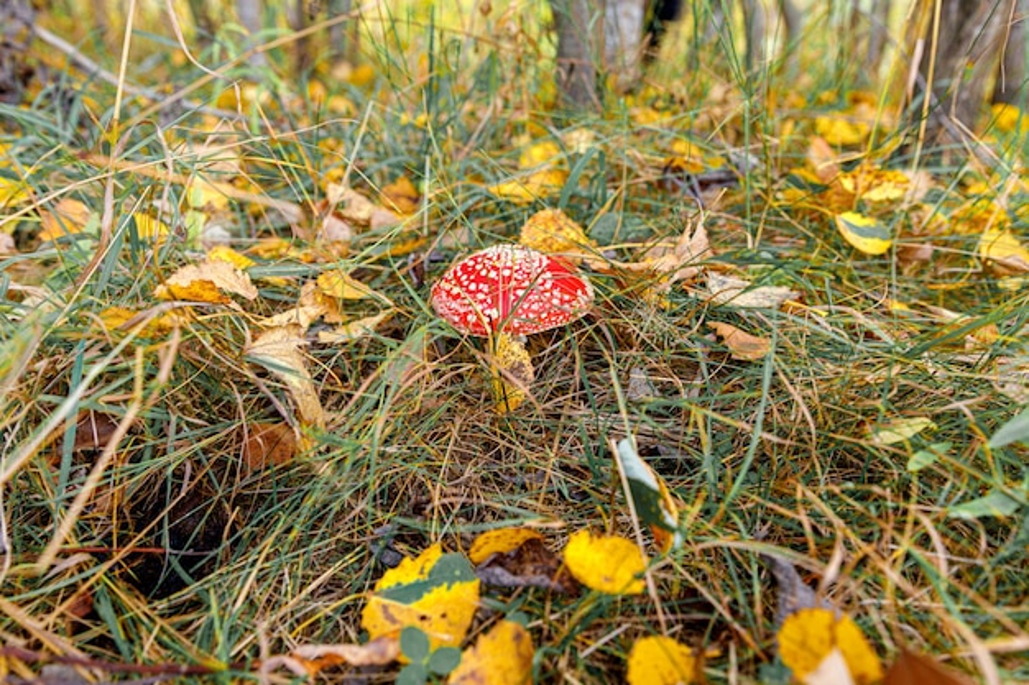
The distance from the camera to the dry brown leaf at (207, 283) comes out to 600 mm.
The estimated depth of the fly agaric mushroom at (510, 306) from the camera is 615 mm.
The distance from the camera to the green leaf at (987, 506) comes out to 480 mm.
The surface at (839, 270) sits 734 mm from the camera.
